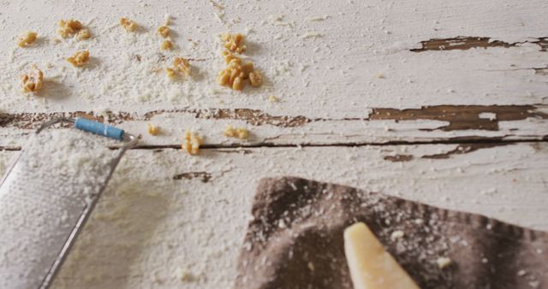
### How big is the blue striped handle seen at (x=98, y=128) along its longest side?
about 0.032 m

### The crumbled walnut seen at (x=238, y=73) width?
about 0.028 m

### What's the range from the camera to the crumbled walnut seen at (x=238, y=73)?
about 0.554 m

